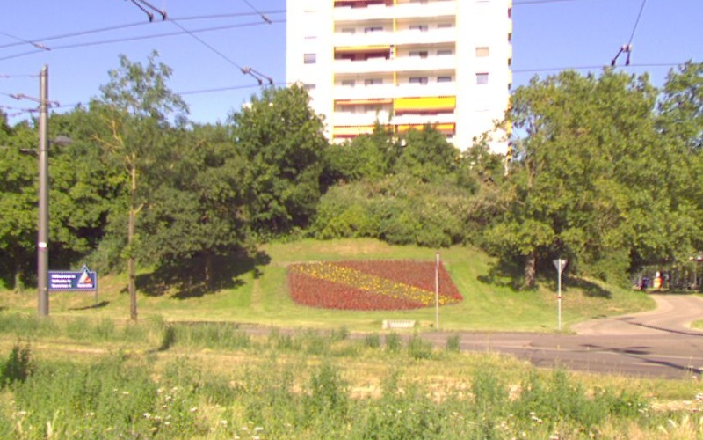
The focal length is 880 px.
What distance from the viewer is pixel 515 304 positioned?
45.6m

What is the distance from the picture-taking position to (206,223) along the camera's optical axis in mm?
45884

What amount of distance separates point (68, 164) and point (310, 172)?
15681 mm

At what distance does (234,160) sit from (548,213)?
1640cm

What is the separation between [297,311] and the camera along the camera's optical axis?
42.8 m

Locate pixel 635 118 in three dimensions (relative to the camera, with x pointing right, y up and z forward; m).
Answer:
(23.65, 8.18, 73.99)

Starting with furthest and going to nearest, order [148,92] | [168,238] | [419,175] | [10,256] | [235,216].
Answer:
[10,256] > [419,175] > [235,216] > [168,238] > [148,92]

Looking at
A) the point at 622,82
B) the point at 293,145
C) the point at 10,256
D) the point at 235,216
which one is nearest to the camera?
the point at 293,145

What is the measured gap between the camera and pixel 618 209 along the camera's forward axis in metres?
44.9

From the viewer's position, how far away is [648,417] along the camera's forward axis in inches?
380

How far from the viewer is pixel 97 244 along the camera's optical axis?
5666 centimetres

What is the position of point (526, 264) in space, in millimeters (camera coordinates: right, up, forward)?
(9603, -2416, 48238)

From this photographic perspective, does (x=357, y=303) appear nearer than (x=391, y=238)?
Yes

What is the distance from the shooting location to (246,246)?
5469cm

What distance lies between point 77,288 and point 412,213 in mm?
20373

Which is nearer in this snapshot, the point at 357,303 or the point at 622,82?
the point at 357,303

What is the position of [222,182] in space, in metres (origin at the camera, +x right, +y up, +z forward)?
(-6.63, 1.84, 45.22)

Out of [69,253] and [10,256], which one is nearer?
[69,253]

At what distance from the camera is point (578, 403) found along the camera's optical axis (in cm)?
930

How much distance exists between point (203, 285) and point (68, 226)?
10730 millimetres

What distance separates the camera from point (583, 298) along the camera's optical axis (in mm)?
48944

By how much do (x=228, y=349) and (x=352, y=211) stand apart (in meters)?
35.7

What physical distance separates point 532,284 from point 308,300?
1270 centimetres
